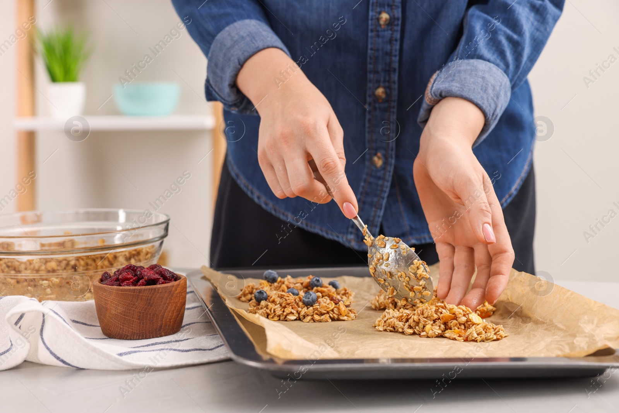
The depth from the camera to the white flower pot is 5.4 ft.
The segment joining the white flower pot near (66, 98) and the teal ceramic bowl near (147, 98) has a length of 0.6 ft.
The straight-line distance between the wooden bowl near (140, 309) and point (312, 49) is 1.3 ft.
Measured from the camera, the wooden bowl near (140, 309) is 2.7 ft away.
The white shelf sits 5.2 ft from the camera.
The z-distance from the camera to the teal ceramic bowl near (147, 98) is 5.3 ft.
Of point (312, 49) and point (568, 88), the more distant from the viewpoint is point (568, 88).
